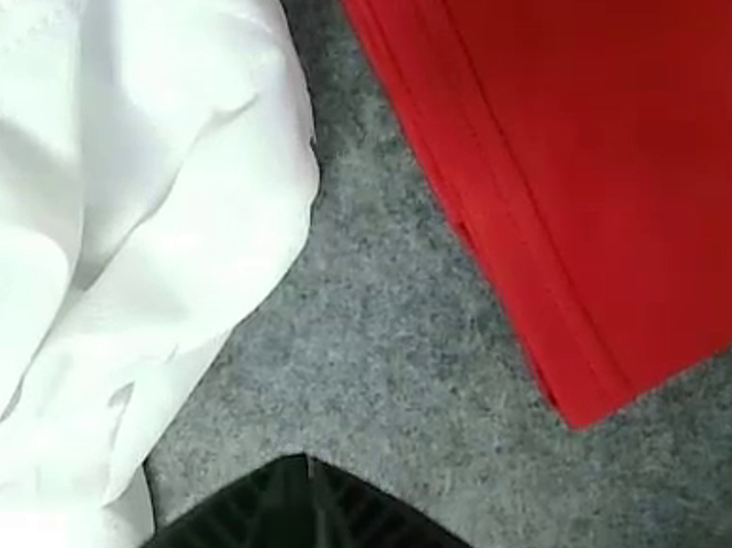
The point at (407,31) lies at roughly twenty centimetres from the camera.
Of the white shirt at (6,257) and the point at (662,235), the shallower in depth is the white shirt at (6,257).
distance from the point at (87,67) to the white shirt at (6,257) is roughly five centimetres
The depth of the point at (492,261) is twenty-one centimetres.
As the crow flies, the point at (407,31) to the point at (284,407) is ten centimetres.
